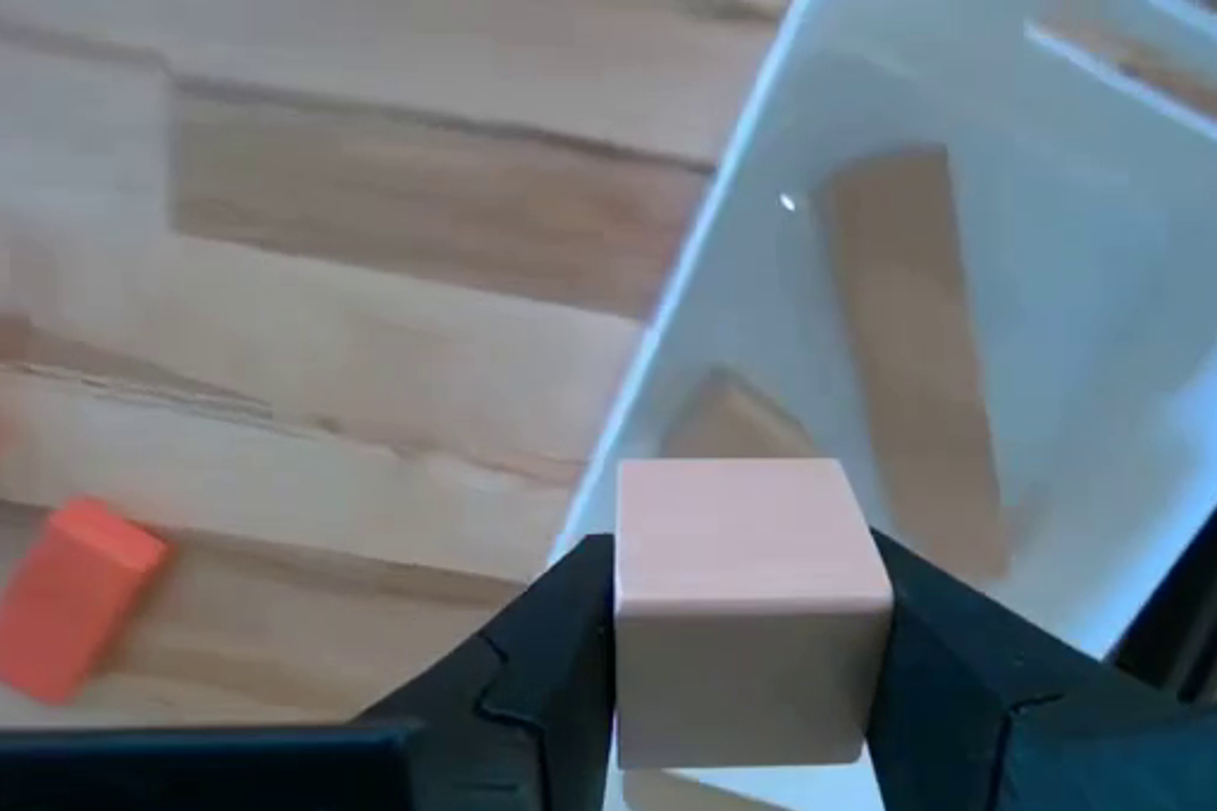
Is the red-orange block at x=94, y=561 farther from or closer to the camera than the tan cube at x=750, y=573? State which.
farther
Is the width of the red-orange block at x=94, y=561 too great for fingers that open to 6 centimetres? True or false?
false
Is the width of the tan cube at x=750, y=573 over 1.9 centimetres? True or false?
true
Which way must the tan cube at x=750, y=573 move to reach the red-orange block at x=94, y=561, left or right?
left
